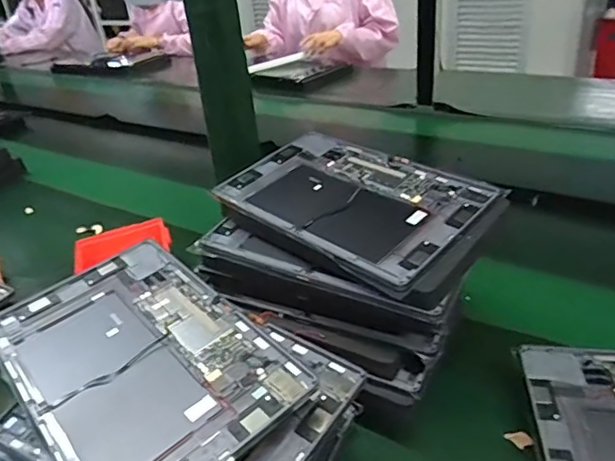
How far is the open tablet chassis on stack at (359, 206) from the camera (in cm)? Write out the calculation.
Edge pixels: (214, 186), (462, 261)
Actual size ≈ 27.2 cm
Apparent size = √((462 − 214)² + (261 − 186)²) = 259 px
Focal length ≈ 530 px
Distance = focal length × actual size / apparent size = 530 × 27.2 / 259 = 55.7 cm
